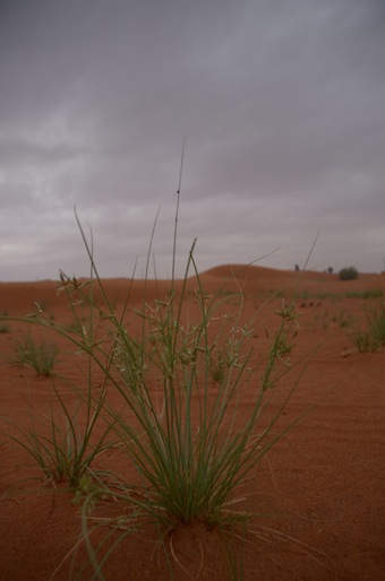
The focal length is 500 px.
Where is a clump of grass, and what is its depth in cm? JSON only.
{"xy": [35, 354], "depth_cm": 214.3}
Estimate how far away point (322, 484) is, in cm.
126.1
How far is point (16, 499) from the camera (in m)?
1.216
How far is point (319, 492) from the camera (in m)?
1.233
